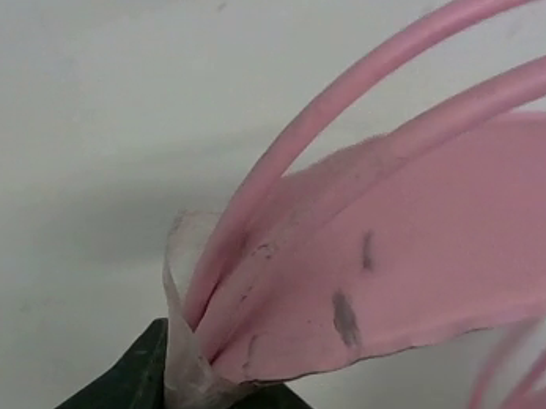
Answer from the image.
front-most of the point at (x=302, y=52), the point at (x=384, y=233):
The point at (x=384, y=233).
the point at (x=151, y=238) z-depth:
34 centimeters.
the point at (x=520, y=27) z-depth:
33 centimeters.
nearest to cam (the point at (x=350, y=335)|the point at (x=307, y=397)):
The point at (x=350, y=335).
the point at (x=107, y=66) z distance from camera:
34 centimeters.
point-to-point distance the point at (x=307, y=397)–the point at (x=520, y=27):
22 centimeters.
